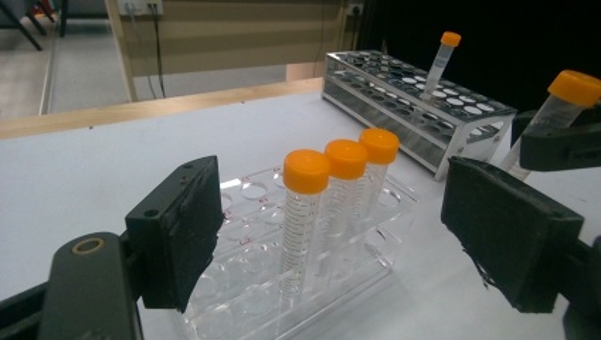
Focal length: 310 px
**Question:** Tell me the distance between the camera and the metal tube rack at column 417, row 118.
**Answer:** 35.7 centimetres

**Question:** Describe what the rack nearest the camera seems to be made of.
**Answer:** It seems to be made of clear plastic.

**Question:** Tell me how far into the scene the spot at pixel column 170, row 36 sits, measured from the camera.
**Answer:** 141.3 centimetres

**Question:** What's the depth of the spot at pixel column 489, row 47 in this frame?
**Answer:** 106.8 centimetres

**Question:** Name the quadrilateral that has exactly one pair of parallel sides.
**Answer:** A trapezoid (trapezium)

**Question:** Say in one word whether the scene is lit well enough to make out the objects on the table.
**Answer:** Yes

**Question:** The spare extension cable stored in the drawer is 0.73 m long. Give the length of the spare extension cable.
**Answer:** 0.73 m

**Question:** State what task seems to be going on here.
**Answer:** Moving capped tubes between racks

